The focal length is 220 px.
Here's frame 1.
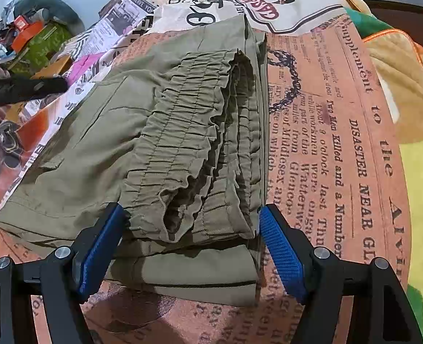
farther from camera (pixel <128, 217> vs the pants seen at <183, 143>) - the pants seen at <183, 143>
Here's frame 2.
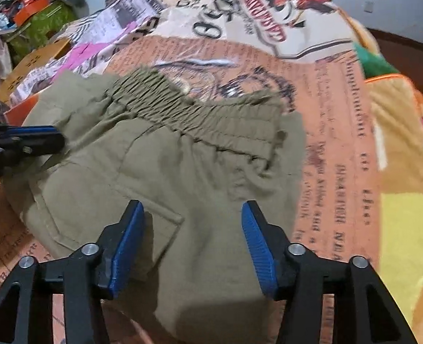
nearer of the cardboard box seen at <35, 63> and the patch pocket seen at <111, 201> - the patch pocket
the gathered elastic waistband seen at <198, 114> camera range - 172mm
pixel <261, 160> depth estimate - 148mm
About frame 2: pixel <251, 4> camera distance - 407mm
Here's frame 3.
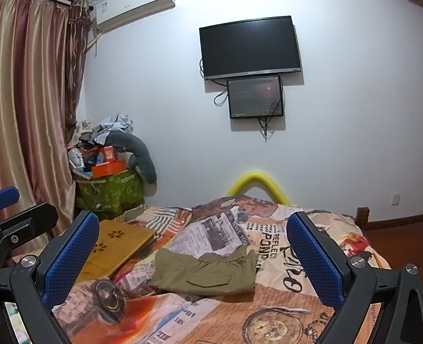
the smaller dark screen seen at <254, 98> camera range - 1507mm
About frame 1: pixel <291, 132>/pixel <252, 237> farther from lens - pixel <291, 132>
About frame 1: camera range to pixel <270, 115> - 189mm
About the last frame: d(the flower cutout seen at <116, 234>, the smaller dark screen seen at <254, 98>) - 1236mm
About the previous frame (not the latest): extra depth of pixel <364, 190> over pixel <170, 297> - 74mm
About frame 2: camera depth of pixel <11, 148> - 103mm
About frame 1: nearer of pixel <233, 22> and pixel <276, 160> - pixel <276, 160>
